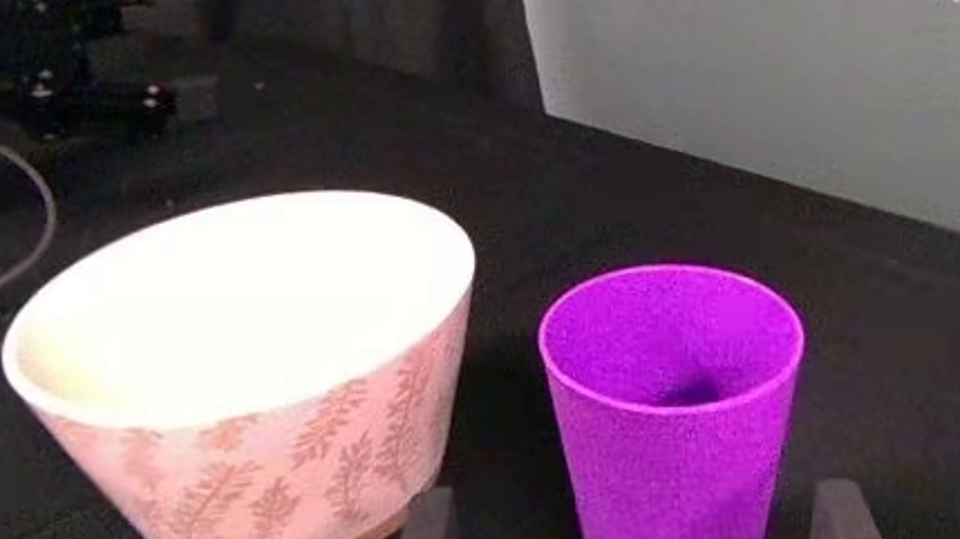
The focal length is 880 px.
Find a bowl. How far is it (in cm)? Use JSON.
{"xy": [242, 367], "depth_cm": 32.1}
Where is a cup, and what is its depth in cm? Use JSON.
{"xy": [670, 435], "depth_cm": 19.2}
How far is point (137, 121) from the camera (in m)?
0.375
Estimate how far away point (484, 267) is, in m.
0.435
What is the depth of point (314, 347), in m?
0.330
